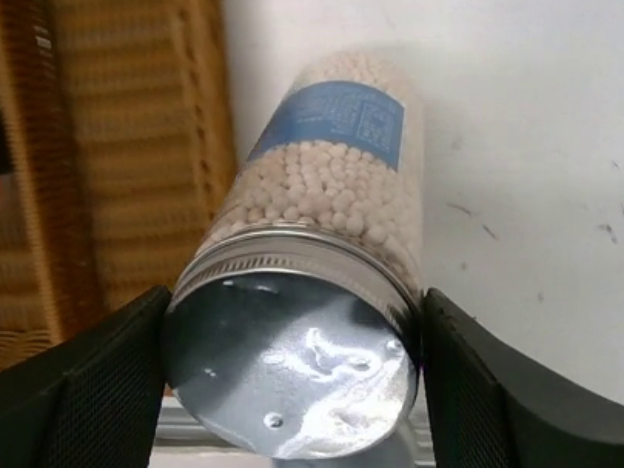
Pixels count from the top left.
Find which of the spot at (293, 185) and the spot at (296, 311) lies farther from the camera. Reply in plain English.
Comparing how far the spot at (293, 185) and the spot at (296, 311) are from the camera, the farther is the spot at (293, 185).
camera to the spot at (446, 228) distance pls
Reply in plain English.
From the lens, the spot at (446, 228) is about 0.355 metres away.
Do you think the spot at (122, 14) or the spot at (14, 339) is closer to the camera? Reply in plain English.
In this photo, of the spot at (122, 14) and the spot at (14, 339), the one closer to the camera is the spot at (122, 14).
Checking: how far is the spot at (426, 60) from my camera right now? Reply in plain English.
The z-distance from the camera to the spot at (426, 60) is 0.325 metres.
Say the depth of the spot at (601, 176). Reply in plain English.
In camera coordinates, the spot at (601, 176) has a depth of 0.335 metres.
